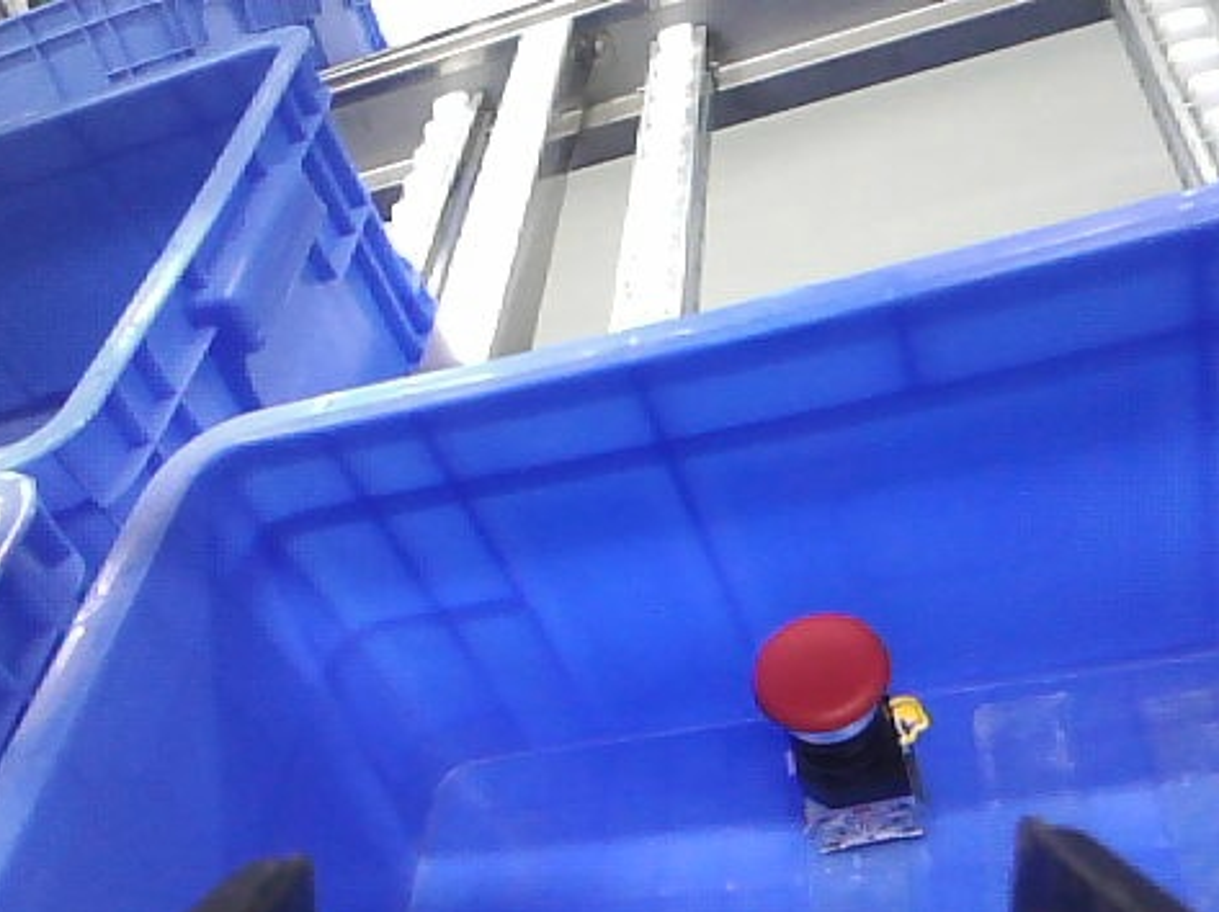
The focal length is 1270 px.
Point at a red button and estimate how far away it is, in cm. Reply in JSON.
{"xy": [825, 668], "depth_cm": 34.9}
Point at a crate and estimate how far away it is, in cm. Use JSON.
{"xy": [423, 632], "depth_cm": 41.9}
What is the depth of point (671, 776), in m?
0.438
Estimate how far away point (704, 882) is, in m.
0.406
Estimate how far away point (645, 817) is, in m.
0.430
